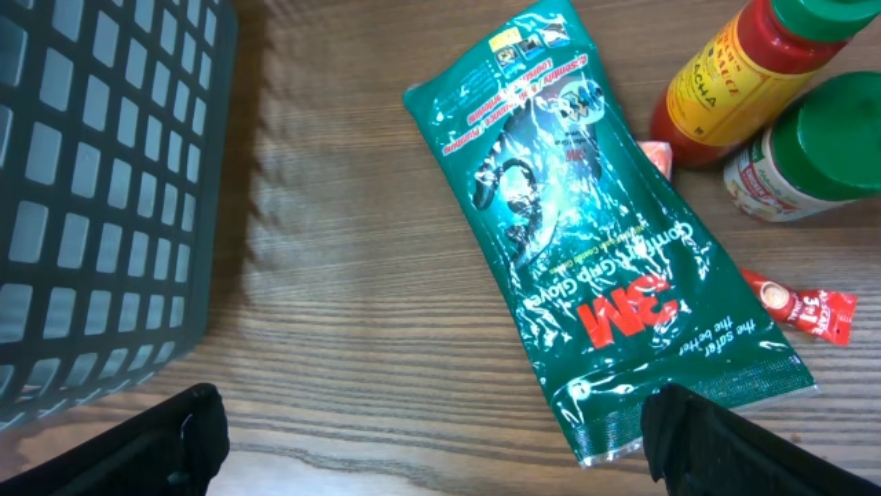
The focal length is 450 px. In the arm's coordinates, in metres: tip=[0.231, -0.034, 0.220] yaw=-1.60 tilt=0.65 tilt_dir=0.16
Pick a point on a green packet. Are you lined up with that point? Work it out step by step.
Green packet: at (640, 317)
Spot straight below the gripper: (484, 352)
Offset right in the picture ≈ 0.096 m
Offset up in the picture ≈ 0.024 m
Picture right, in the arm's axes = (cos(yaw), sin(yaw)) = (cos(-1.60), sin(-1.60)) = (-0.029, -1.000)
Picture up, in the arm's axes = (-sin(yaw), cos(yaw)) = (1.000, -0.029)
Move = offset right × picture right + offset up × picture up = 0.096 × (-0.029, -1.000) + 0.024 × (1.000, -0.029) = (0.021, -0.097) m
Target = tip + move = (0.231, -0.034) + (0.021, -0.097) = (0.252, -0.131) m
Distance to move = √(0.021² + (-0.097)²) = 0.099 m
Lined up (within 0.02 m)? 0.099 ≥ 0.02, so no
